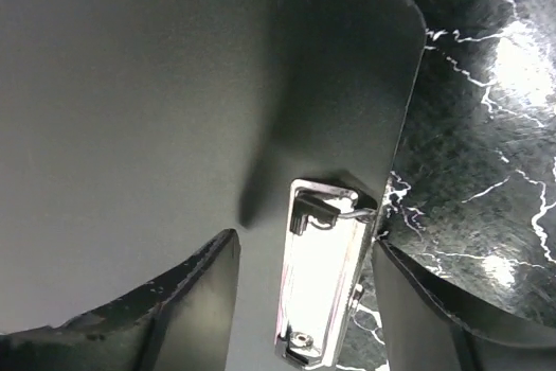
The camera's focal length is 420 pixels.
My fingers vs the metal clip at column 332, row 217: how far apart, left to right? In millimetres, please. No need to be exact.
Roughly 10 millimetres right.
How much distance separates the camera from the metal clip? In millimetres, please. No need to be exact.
140 millimetres from the camera.
